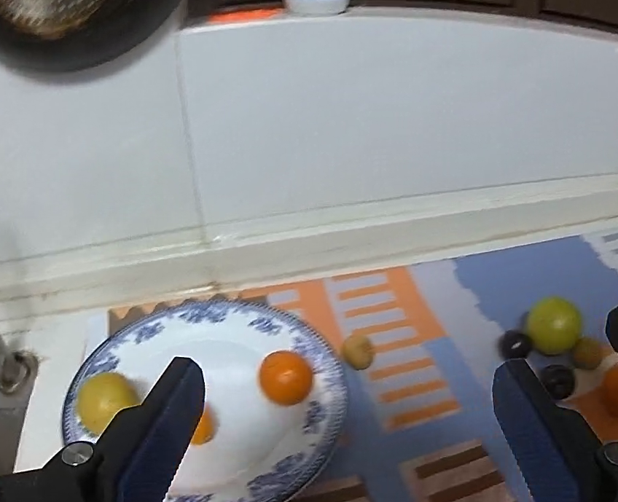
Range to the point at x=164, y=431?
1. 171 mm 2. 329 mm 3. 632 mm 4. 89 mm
4
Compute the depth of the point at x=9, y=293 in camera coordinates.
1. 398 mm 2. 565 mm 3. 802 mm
1
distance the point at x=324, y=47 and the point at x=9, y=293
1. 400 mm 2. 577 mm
1
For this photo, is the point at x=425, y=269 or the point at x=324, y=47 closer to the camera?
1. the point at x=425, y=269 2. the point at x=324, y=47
2
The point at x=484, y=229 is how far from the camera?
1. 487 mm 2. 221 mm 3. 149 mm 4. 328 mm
1
